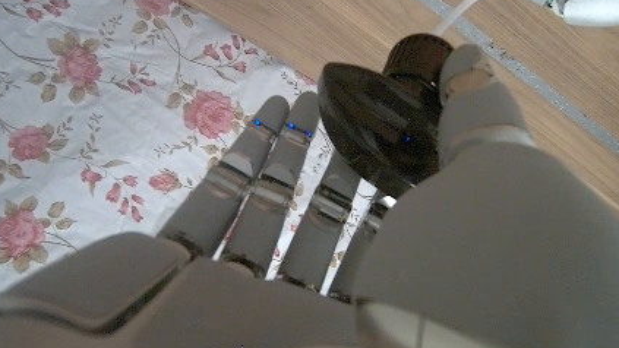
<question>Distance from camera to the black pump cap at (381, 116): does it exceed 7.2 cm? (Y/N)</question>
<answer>Y.</answer>
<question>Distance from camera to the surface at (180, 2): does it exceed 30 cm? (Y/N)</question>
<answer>Y.</answer>
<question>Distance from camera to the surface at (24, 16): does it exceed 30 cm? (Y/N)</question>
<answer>Y.</answer>
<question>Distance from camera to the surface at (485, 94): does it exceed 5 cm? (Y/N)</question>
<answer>Y.</answer>
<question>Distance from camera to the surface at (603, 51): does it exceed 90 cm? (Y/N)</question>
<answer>N.</answer>
